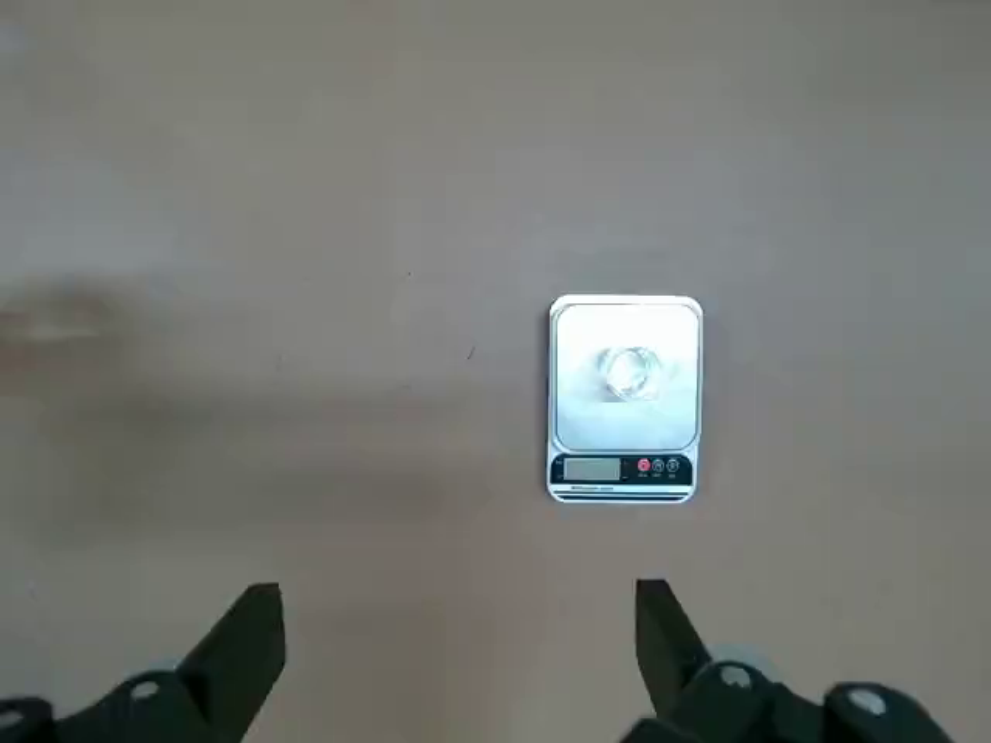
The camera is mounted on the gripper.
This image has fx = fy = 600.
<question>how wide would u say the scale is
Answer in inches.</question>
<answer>5.6 in, roughly.</answer>
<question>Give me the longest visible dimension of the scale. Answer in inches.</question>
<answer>I'd guess 7.9 in.</answer>
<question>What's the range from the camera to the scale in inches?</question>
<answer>The camera is 22.2 in from the scale.</answer>
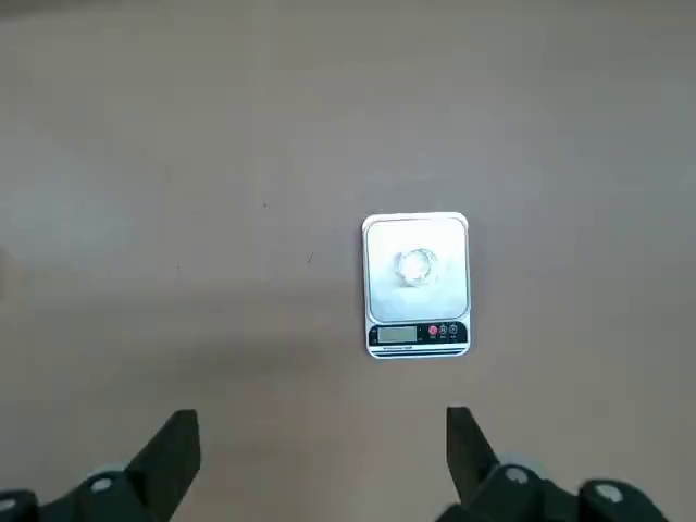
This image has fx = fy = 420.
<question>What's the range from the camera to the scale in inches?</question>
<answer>The camera is 22.5 in from the scale.</answer>
